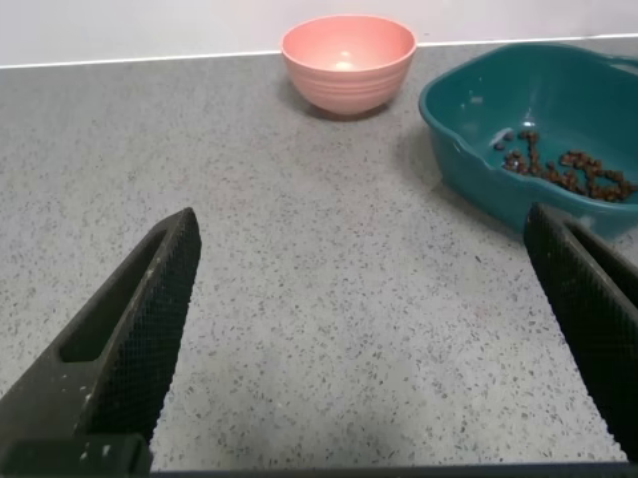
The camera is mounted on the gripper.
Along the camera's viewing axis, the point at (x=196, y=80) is 56.8 cm out.
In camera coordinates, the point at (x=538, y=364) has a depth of 27.5 cm.
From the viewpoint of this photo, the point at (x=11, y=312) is 32.2 cm away.
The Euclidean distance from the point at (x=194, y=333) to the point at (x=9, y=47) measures 55.9 cm.
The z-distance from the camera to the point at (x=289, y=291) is 32.5 cm.
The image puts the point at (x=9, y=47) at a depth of 59.6 cm.
